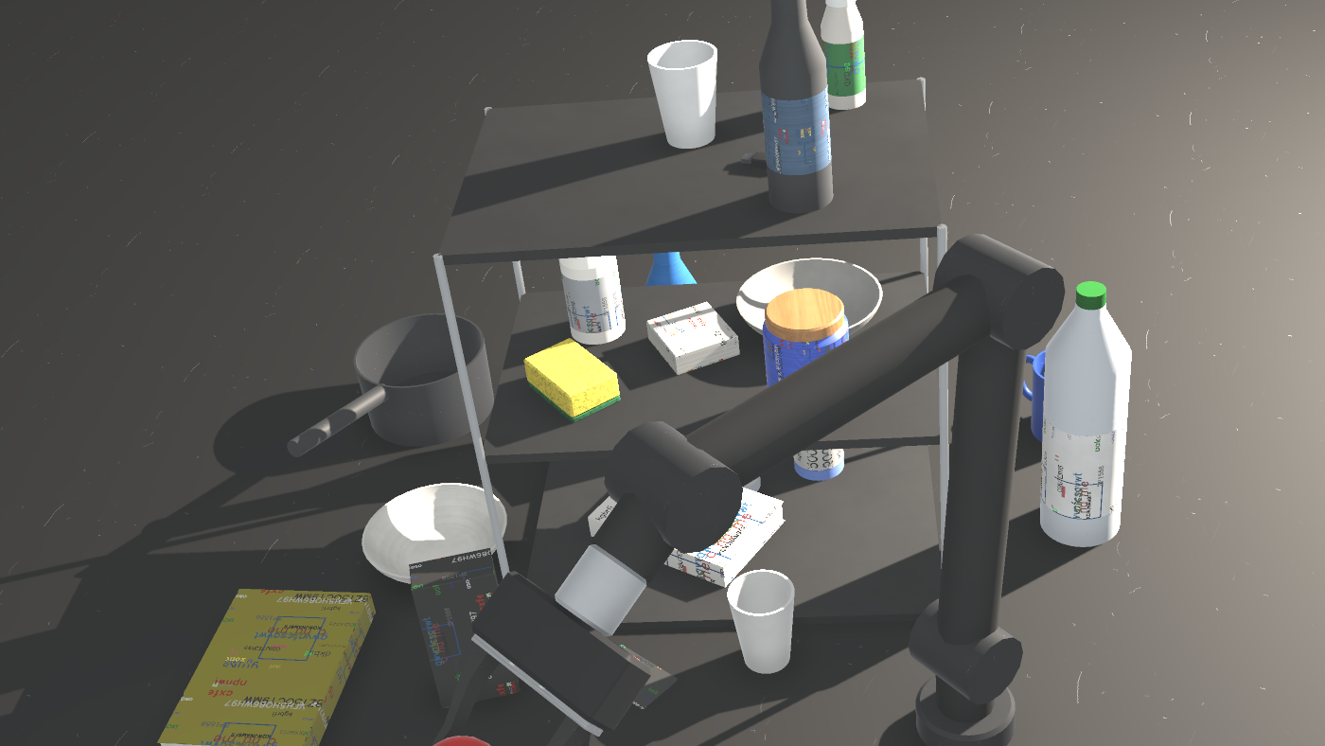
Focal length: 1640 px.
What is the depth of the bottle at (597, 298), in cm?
178.6
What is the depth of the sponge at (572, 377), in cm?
174.1
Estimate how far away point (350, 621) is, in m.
1.806
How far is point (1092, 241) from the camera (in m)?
2.339
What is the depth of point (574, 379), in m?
1.696
